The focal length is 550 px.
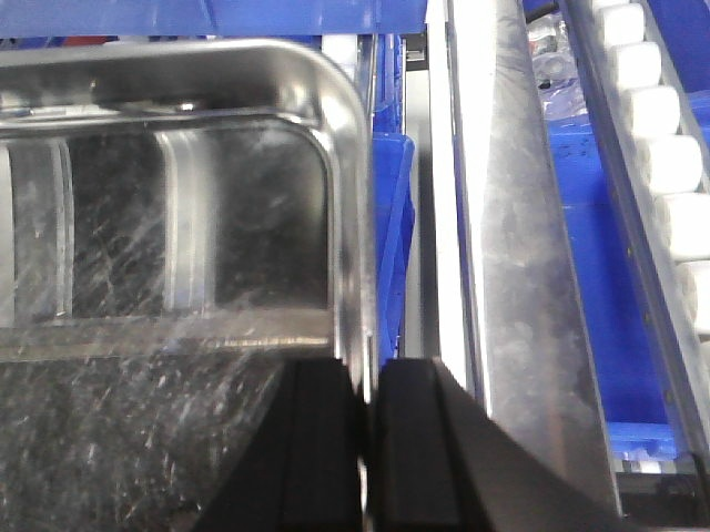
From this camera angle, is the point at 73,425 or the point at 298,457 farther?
the point at 73,425

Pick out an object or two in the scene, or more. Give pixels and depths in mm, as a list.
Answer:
- steel rail (510, 278): 217 mm
- tray (166, 221): 165 mm

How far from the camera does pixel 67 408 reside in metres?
0.15

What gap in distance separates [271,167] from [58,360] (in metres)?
0.08

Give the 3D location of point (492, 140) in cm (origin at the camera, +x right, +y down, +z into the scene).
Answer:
(6.2, -4.9, 24.8)

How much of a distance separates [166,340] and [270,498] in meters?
0.09

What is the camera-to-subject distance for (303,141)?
0.17 metres

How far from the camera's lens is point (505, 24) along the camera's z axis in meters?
0.28

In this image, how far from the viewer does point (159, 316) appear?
15.7 centimetres

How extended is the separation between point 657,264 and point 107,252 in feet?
0.72

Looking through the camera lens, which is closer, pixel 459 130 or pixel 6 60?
pixel 6 60

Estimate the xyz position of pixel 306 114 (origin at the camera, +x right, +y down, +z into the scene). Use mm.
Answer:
(-15, -41, 168)

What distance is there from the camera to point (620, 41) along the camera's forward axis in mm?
305

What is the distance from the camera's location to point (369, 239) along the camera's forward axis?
15.6 centimetres

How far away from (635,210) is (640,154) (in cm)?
3.0

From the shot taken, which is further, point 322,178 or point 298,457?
point 322,178

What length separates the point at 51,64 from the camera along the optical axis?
0.588 feet

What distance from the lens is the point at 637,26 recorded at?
30.8cm
